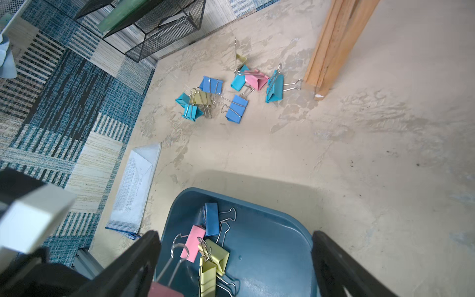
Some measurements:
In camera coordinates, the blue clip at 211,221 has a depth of 300 millimeters.
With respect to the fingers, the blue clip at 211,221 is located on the left.
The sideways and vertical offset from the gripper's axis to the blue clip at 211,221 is 42 millimeters left and 157 millimeters down.
